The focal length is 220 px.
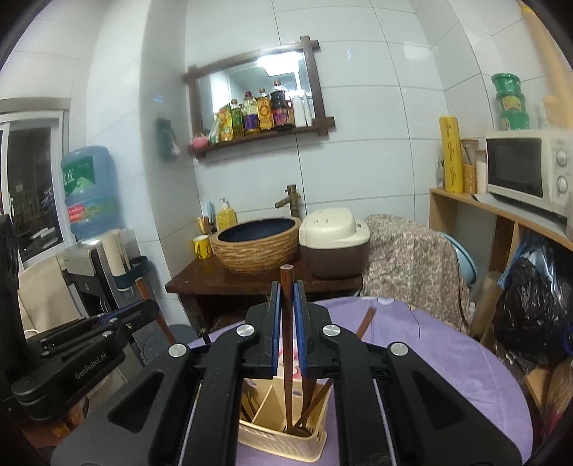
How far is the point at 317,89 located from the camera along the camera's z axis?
2.984ft

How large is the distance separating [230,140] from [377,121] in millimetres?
736

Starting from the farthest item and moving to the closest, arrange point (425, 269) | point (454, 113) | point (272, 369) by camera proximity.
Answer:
1. point (454, 113)
2. point (425, 269)
3. point (272, 369)

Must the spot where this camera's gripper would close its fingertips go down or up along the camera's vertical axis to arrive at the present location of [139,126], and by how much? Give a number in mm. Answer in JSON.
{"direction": "up", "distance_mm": 477}

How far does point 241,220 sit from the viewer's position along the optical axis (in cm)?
118.4

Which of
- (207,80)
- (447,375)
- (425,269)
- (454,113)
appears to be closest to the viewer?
(447,375)

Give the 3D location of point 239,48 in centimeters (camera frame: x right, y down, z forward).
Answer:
(-26.9, -103.6, 90.0)

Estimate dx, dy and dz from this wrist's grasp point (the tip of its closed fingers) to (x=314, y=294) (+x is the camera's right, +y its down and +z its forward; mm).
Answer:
(93, 176, 600)

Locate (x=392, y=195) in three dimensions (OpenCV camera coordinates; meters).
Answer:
(0.549, -0.186, 1.039)

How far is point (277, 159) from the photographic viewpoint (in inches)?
42.08

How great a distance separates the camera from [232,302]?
1.12 m

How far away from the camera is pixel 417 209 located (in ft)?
3.40

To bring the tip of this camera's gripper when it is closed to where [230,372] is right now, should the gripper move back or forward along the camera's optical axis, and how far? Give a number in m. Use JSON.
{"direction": "back", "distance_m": 0.075}

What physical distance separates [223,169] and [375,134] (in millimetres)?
815

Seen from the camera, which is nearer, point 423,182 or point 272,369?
point 272,369

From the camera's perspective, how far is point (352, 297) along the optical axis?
0.54m

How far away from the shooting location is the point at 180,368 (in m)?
0.06

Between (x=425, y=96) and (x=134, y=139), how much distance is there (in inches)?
56.89

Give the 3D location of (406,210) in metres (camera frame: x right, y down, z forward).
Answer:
(0.639, -0.112, 1.051)

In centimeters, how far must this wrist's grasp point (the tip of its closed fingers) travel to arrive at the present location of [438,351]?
40.2

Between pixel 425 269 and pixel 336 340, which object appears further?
pixel 425 269

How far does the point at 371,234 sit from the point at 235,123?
80.7 centimetres

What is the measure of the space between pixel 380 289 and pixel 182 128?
3.968 feet

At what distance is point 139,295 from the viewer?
0.80 metres

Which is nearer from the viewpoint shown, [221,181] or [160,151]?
[160,151]

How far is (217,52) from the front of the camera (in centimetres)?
91.7

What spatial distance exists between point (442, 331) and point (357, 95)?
106.1cm
